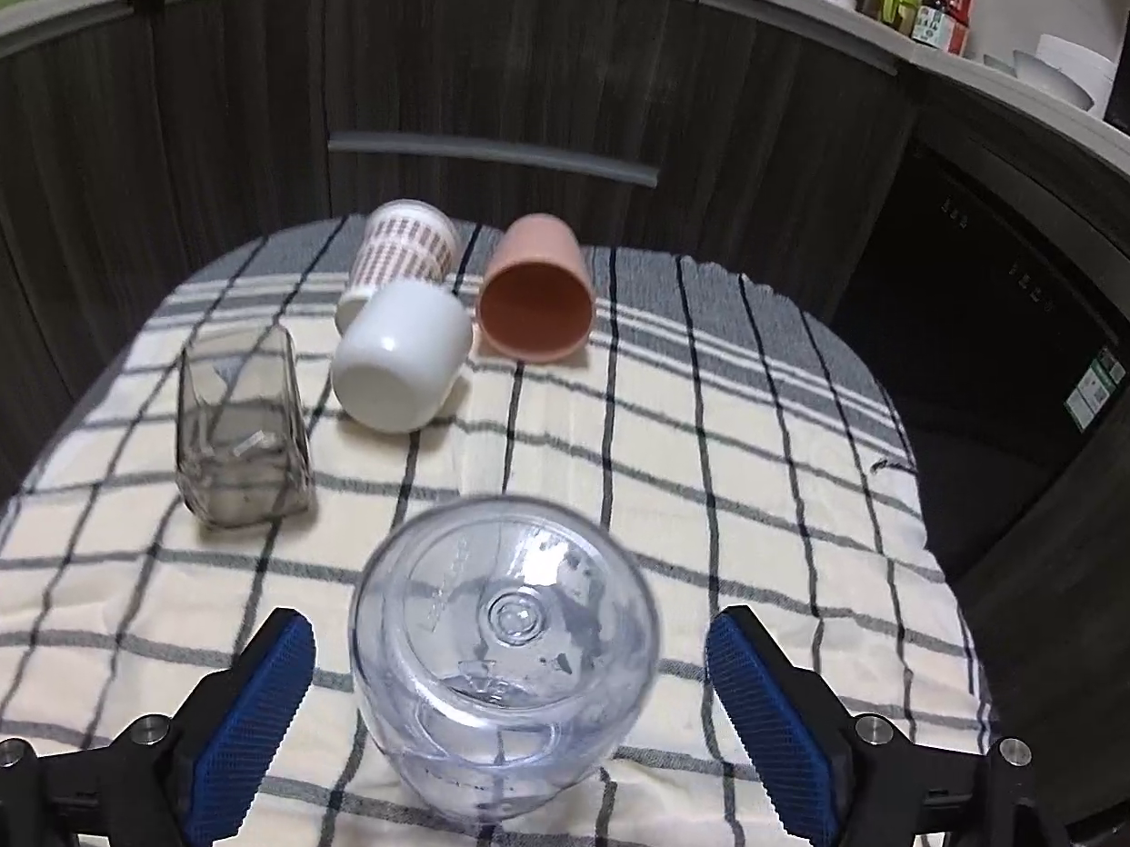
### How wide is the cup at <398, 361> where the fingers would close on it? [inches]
Around 2.5 inches, I'd say.

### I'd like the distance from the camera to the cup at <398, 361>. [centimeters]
I'd estimate 27.3 centimeters.

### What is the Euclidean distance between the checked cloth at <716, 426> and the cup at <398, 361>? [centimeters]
20.6 centimeters or so.

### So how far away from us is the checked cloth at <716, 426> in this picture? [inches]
It's roughly 13.7 inches from the lens.

